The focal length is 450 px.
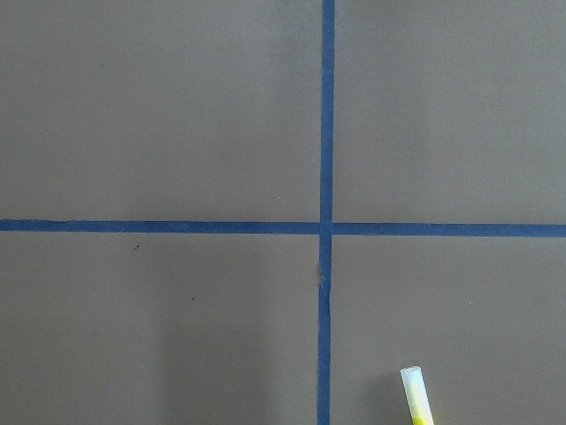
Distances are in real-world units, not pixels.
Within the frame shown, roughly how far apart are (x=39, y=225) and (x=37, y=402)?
5.96 inches

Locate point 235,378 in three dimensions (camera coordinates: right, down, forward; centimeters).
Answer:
(-3.9, 13.7, 37.3)

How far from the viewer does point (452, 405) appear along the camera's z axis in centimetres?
36.2

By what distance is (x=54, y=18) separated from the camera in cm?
39.7

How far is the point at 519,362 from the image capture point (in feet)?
1.184

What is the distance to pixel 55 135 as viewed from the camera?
39.1cm

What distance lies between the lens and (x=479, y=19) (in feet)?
1.235

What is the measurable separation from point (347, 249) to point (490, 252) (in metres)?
0.114

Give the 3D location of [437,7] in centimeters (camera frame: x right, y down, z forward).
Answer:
(12.7, -17.0, 37.9)

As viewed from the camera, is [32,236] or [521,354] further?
[32,236]

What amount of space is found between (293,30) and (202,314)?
0.250 meters

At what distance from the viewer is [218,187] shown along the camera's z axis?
1.251ft

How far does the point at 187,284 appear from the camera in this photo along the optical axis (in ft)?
1.242

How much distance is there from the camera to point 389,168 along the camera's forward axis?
1.228 ft

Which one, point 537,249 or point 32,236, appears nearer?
point 537,249

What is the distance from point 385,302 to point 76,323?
0.260 m

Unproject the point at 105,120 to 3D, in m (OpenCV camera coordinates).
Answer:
(-0.153, -0.079, 0.390)

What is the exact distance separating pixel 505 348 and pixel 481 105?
0.197m

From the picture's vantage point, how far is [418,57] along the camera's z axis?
37.7cm

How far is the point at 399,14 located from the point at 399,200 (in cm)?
15.5
